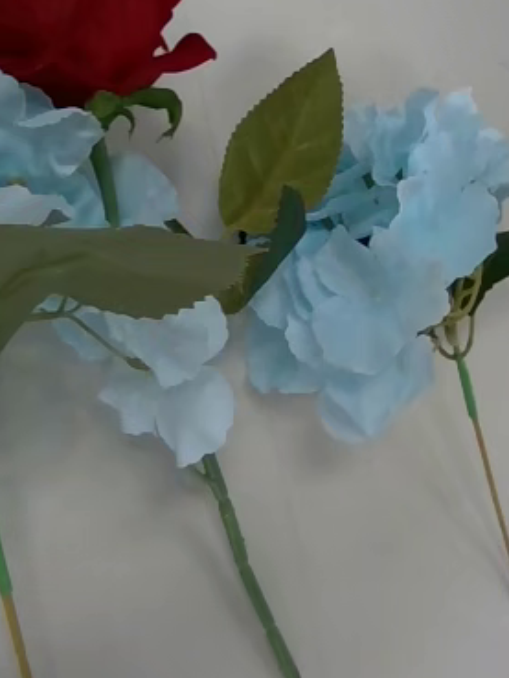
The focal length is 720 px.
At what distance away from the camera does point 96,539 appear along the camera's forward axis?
0.268 m

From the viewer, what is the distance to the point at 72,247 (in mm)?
149

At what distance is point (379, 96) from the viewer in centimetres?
36.8

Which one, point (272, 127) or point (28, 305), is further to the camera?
point (272, 127)

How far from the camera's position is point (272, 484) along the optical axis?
31.6cm

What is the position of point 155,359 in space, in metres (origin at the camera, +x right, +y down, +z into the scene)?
(-0.030, 0.006, 0.218)

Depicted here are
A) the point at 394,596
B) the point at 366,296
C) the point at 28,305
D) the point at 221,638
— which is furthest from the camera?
the point at 394,596

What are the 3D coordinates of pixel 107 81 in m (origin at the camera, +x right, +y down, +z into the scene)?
(-0.043, -0.076, 0.207)

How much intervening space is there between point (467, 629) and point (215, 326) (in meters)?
0.251

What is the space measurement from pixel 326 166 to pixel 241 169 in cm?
3.2

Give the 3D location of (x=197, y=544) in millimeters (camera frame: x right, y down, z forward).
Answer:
(-23, 82, 293)

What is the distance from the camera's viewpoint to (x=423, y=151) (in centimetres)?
27.1

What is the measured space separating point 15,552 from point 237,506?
9.3 cm

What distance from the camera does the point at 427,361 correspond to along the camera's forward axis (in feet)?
0.850

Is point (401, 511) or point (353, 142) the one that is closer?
point (353, 142)

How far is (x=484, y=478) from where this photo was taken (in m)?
0.399

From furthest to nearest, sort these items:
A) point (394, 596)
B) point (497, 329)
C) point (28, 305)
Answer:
1. point (497, 329)
2. point (394, 596)
3. point (28, 305)

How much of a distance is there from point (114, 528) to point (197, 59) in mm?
171

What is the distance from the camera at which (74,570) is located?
26.3 centimetres

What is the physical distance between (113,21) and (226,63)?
4.66 inches

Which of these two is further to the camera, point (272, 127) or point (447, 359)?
point (447, 359)

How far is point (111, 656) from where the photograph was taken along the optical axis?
270mm

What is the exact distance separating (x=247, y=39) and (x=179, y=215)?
0.306 ft
